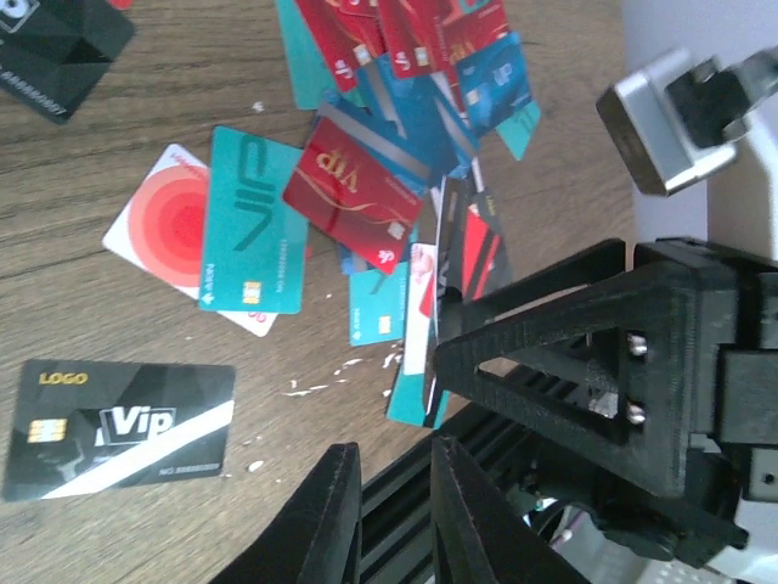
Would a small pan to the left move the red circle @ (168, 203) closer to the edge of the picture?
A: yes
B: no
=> B
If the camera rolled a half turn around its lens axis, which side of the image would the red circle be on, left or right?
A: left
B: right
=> B
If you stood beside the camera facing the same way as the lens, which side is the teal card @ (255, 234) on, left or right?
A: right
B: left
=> B
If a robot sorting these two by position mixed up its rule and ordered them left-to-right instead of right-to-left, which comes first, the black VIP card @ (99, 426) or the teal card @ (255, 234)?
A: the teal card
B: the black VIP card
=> B
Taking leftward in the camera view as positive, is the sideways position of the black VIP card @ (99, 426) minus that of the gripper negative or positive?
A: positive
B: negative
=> A
